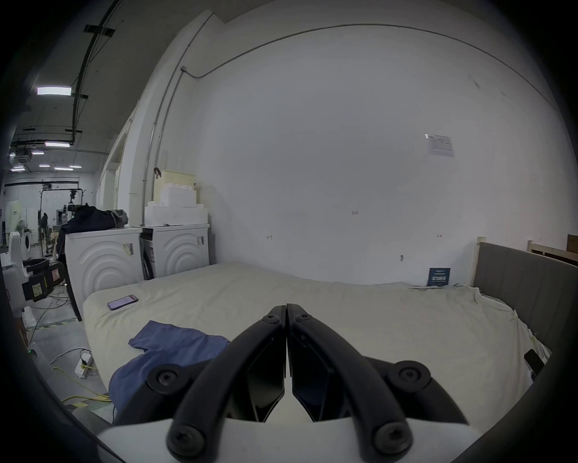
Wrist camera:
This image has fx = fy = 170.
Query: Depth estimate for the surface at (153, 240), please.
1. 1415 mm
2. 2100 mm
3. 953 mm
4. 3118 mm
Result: 3.
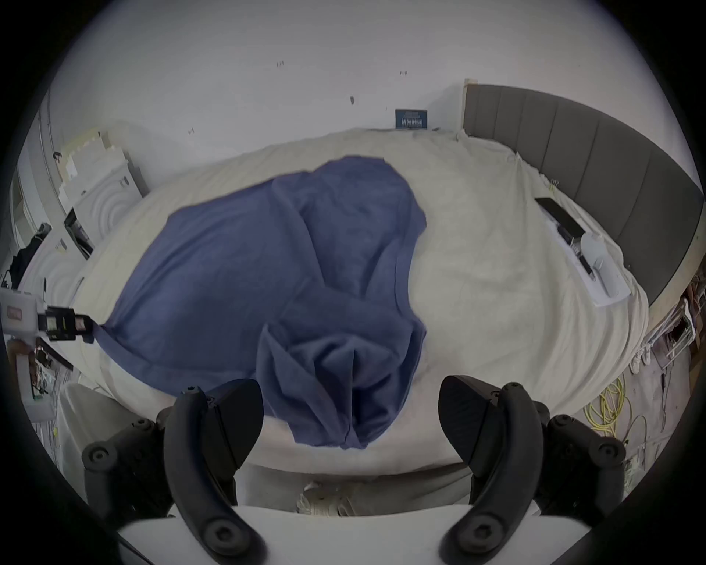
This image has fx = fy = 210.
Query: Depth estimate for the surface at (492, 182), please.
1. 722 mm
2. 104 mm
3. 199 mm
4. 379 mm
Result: 4.
